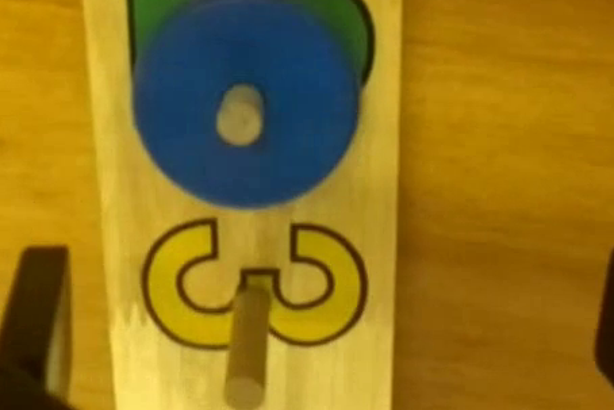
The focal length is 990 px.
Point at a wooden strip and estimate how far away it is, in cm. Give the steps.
Pixel: (256, 238)
Edge pixels: (91, 90), (399, 90)
Apparent size = 399 − 91 = 308 px
Physical size ≈ 5.6 cm
Distance = focal length × physical size ÷ apparent size = 990 × 5.6 ÷ 308 = 18.0 cm
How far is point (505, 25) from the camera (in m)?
0.17
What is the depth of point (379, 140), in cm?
18.1
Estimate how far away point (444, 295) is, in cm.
19.2
